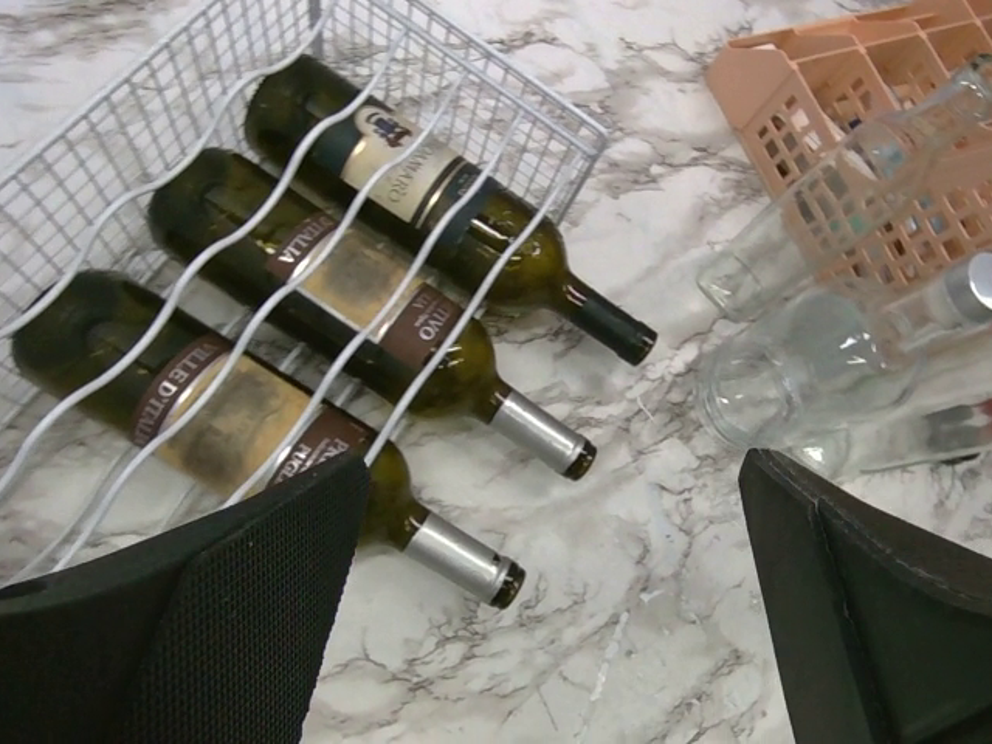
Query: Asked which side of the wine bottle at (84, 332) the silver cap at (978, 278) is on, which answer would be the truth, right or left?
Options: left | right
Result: right
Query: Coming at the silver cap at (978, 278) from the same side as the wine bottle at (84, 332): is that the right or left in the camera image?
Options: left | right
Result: left
